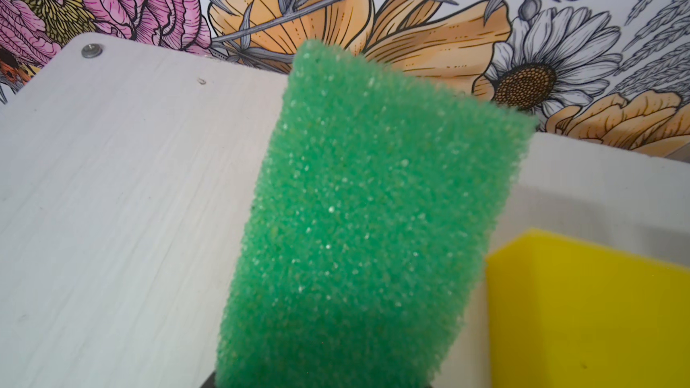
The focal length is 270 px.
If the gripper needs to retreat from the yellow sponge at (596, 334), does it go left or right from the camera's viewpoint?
left
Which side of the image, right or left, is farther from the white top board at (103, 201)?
right
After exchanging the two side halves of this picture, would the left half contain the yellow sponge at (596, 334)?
yes
